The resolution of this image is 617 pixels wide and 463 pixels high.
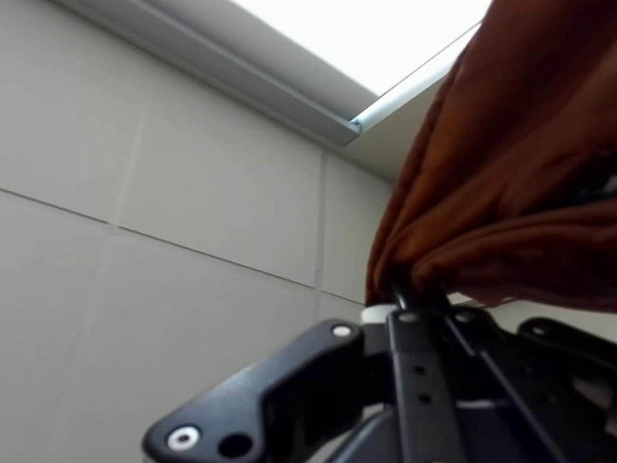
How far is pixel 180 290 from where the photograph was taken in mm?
1034

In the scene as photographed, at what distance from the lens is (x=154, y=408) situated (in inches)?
35.86

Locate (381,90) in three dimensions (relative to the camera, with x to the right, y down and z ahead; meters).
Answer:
(0.216, -0.415, 1.388)

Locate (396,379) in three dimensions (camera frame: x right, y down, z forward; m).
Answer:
(0.018, 0.030, 0.094)

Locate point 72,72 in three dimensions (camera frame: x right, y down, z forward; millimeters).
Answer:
(-516, -348, 1060)

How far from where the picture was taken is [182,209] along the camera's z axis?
1.11 meters

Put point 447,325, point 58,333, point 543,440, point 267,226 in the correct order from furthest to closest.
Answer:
1. point 267,226
2. point 58,333
3. point 447,325
4. point 543,440

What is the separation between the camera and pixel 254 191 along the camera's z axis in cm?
126.4

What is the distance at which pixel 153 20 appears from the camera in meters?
1.13

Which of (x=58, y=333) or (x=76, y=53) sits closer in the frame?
(x=58, y=333)

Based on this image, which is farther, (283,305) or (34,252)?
(283,305)

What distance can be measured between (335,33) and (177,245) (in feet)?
2.19

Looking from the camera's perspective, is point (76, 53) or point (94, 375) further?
point (76, 53)

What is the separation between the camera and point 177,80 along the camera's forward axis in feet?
4.05

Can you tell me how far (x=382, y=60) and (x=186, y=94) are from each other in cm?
53.3

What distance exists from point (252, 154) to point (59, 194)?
51.3 centimetres

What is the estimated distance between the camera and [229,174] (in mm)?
1232

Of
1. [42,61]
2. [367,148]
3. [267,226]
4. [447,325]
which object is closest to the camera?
[447,325]

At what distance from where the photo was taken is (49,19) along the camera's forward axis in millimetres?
1071

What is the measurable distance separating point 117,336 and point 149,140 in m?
0.46

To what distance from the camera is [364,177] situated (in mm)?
1609

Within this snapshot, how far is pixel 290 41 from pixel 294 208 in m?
0.44

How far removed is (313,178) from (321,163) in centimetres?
7.8
